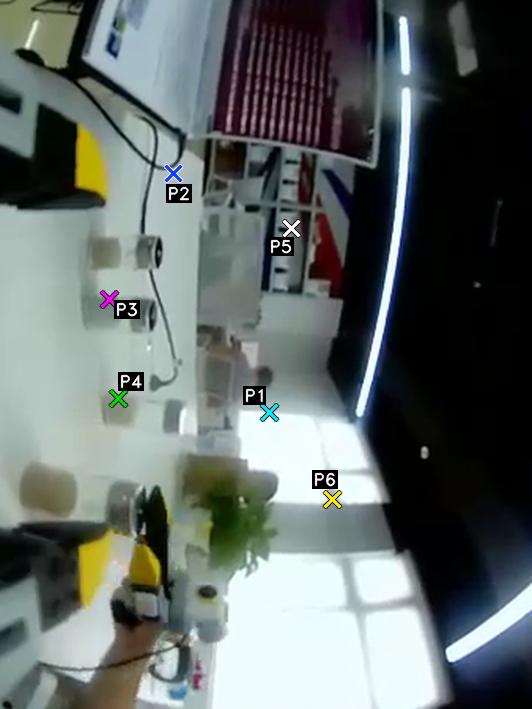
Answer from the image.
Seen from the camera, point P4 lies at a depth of 46 centimeters.
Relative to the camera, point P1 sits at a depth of 478 centimeters.
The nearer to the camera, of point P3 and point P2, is point P3.
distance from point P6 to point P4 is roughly 342 centimeters
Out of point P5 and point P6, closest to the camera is point P6.
